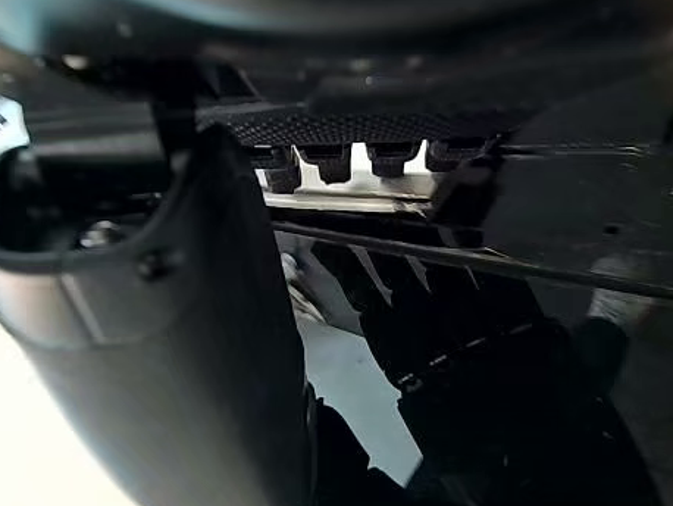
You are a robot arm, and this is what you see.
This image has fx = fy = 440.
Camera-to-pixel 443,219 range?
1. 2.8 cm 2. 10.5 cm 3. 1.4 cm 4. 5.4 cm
2.
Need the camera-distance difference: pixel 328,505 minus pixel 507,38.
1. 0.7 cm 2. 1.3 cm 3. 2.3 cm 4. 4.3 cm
4.
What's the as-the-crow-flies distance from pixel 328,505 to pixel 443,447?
3.2 cm
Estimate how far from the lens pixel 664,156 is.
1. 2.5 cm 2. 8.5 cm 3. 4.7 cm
2.
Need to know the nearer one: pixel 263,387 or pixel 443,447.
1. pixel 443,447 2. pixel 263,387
2.
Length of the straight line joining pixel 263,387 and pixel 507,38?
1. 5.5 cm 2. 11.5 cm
1.
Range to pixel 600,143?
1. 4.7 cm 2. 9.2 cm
2.
